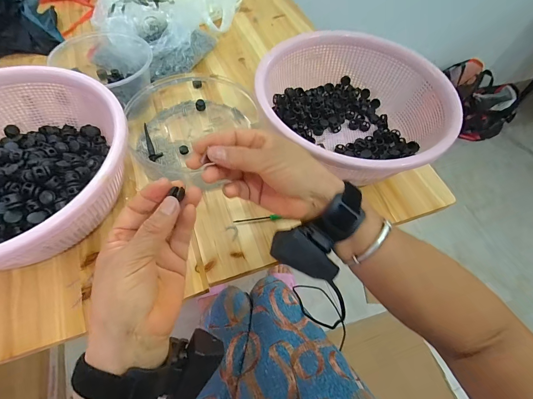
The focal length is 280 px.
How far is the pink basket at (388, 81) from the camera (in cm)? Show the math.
Edges: (258, 102), (461, 103)
True size ≈ 30.7 cm
Size in pixels = √((461 − 258)² + (103 − 102)²) = 203 px
Depth = focal length × true size ÷ size in pixels = 280 × 30.7 ÷ 203 = 42.3 cm
